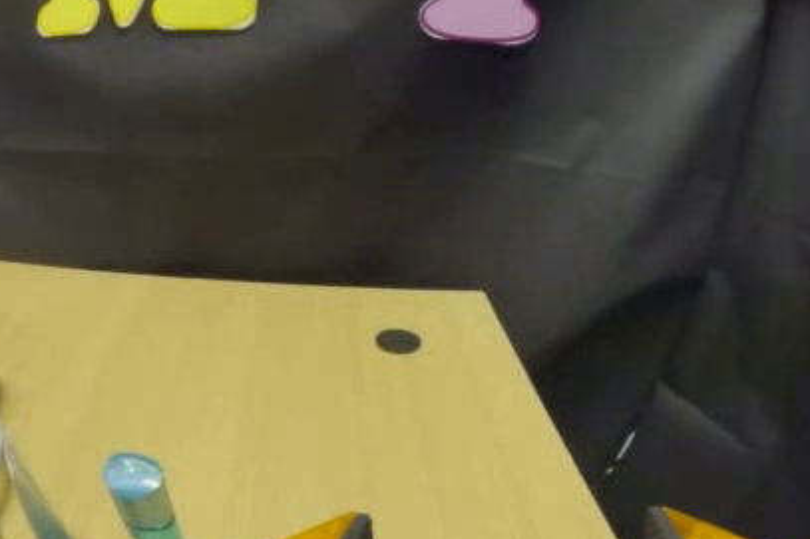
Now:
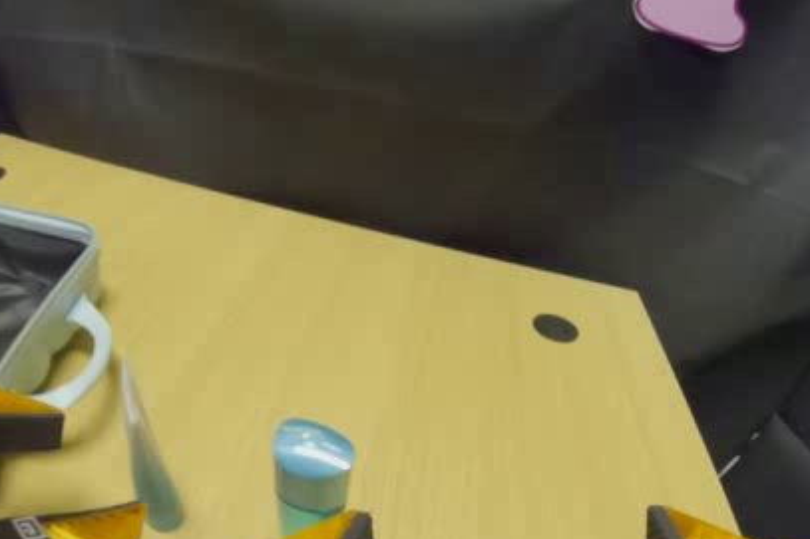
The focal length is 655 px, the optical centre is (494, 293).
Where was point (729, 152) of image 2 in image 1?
[547, 141]
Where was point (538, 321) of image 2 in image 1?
[380, 337]
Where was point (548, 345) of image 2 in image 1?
[392, 358]
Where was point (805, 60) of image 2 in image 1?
[609, 34]
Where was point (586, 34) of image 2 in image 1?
[380, 56]
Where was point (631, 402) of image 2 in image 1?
[488, 398]
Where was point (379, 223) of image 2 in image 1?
[228, 268]
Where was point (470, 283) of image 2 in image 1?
[313, 312]
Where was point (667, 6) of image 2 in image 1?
[452, 13]
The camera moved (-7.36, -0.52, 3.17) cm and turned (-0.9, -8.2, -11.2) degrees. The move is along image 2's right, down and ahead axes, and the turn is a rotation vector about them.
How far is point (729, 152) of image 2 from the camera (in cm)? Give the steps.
Same point in image 1: (547, 141)
Lens distortion: too large to triangulate
Depth ≈ 83.8 cm
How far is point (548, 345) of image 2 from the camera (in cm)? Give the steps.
Same point in image 1: (392, 358)
Lens distortion: too large to triangulate
Depth ≈ 71.8 cm
